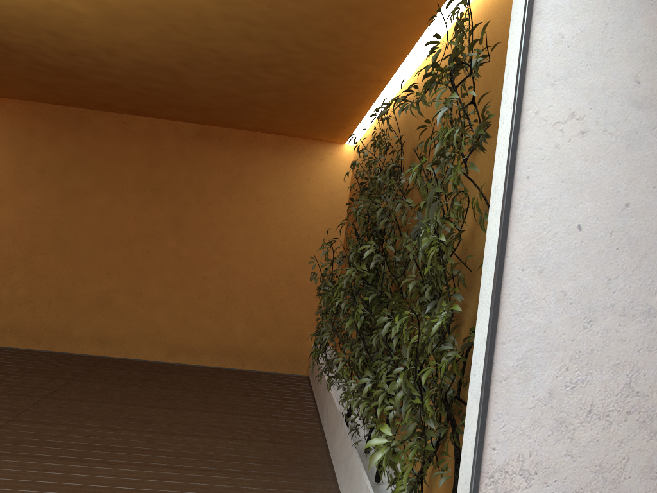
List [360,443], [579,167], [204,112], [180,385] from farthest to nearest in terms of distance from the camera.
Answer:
[204,112]
[180,385]
[360,443]
[579,167]

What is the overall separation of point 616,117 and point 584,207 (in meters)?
0.28

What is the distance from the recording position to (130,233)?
7.05 m

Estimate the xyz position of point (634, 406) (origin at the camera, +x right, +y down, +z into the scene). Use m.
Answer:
(0.88, 0.46, 1.64)

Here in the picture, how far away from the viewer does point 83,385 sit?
18.4ft

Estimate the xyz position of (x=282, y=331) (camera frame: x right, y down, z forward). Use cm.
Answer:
(-58, 108, 724)

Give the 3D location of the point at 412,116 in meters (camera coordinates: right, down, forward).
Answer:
(0.61, -0.94, 4.12)

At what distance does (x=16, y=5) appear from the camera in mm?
3827

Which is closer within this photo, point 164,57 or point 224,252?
point 164,57

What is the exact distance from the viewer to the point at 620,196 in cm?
164

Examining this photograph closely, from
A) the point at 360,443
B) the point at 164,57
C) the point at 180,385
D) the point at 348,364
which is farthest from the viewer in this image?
the point at 180,385

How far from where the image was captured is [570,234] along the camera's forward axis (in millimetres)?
1622

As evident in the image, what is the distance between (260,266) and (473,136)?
5.23m

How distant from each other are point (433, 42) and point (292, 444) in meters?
3.44

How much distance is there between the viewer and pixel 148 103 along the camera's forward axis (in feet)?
20.7

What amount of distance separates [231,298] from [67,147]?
274 centimetres

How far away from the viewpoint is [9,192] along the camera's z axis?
6.91 m

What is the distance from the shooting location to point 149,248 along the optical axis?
7075 mm

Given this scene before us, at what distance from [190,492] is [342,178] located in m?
4.59

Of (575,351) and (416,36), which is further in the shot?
(416,36)

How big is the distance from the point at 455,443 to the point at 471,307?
1.98ft

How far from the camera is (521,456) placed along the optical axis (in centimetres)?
161
